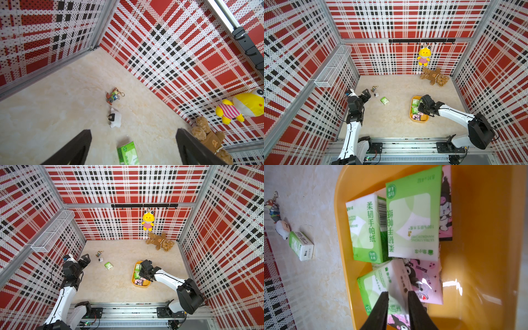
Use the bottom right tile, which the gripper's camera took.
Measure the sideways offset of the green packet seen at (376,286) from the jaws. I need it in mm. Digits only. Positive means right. -25
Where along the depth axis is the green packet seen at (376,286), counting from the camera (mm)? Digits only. 116
